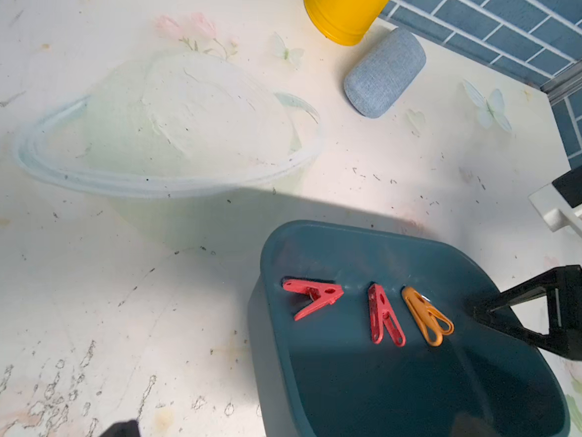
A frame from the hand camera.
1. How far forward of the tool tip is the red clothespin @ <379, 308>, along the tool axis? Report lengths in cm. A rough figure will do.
17 centimeters
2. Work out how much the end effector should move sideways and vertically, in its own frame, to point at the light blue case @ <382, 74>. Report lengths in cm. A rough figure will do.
right: 10 centimeters and up: 7 centimeters
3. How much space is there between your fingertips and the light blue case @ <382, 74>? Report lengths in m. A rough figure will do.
0.39 meters
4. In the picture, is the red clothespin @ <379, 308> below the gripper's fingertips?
no
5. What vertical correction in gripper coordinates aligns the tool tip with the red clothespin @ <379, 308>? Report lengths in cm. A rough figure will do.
down: 10 centimeters
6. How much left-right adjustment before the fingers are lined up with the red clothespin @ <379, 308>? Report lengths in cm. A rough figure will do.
right: 8 centimeters
